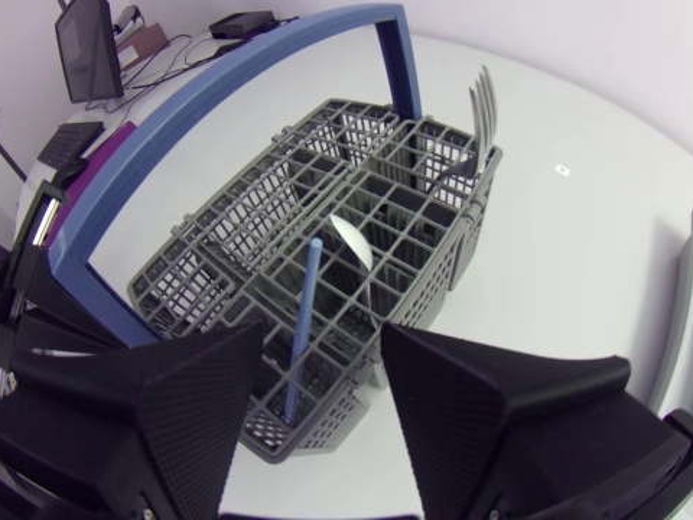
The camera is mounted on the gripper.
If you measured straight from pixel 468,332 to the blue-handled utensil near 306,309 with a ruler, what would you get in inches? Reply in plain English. Taking depth into account, pixel 468,332 and the blue-handled utensil near 306,309 are 6.9 inches apart.
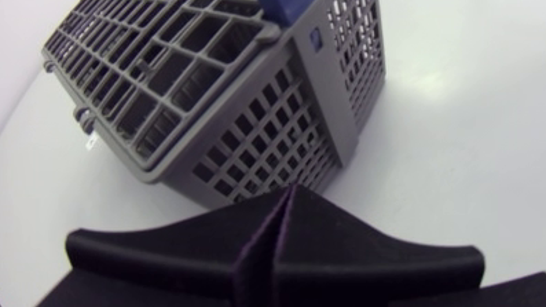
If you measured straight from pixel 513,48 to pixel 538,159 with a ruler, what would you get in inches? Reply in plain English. Taking depth into account, pixel 513,48 and pixel 538,159 are 3.8 inches apart.
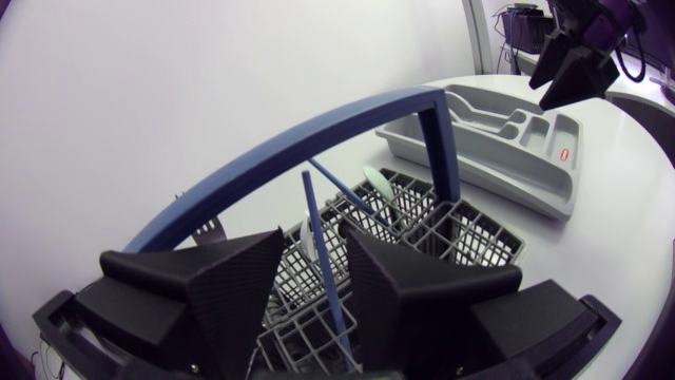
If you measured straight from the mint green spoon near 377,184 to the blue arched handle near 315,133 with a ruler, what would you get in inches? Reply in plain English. Taking depth into account, the mint green spoon near 377,184 and the blue arched handle near 315,133 are 4.1 inches apart.
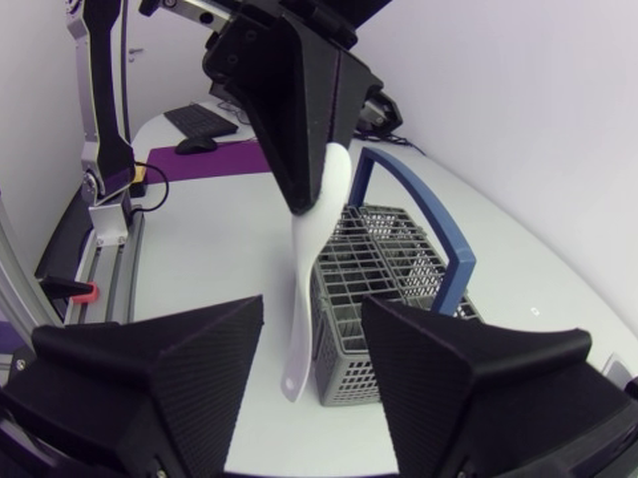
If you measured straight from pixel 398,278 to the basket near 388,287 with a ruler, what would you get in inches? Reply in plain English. Taking depth into account, pixel 398,278 and the basket near 388,287 are 0.6 inches apart.
